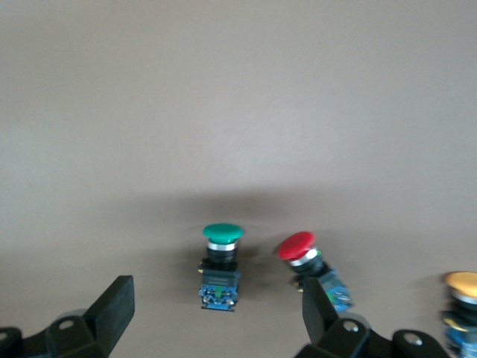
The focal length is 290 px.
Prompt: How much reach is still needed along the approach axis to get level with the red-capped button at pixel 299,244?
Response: Roughly 10.3 cm

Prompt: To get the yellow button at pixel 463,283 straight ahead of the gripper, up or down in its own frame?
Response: Down

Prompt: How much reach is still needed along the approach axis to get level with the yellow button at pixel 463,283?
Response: Roughly 10.2 cm

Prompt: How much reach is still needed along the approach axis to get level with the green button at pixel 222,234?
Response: Roughly 10.5 cm

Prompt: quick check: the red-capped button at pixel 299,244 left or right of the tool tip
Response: Right

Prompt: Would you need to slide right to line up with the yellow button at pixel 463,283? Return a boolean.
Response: True

